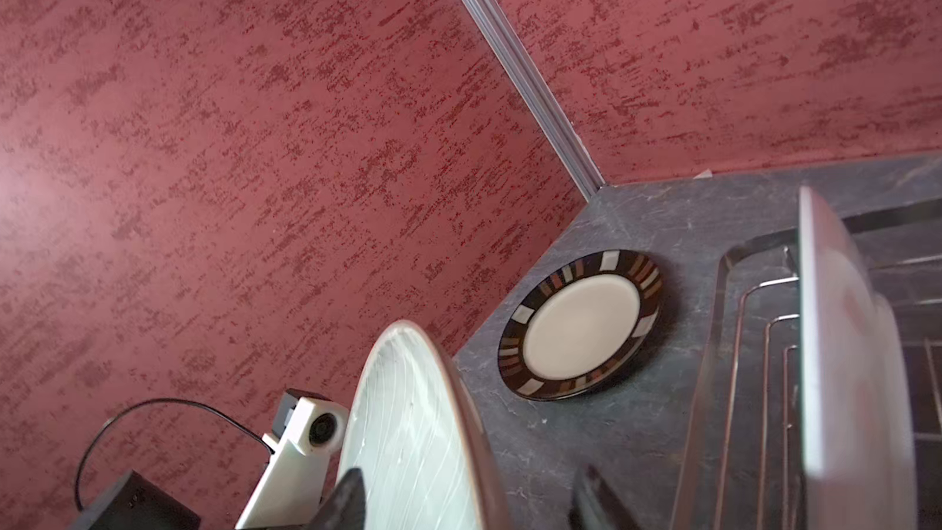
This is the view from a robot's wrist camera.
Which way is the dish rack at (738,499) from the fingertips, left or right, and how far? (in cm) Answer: 19.1 centimeters right
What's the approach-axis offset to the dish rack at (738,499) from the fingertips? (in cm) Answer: 11.2 centimeters
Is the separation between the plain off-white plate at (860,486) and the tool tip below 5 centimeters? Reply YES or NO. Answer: NO
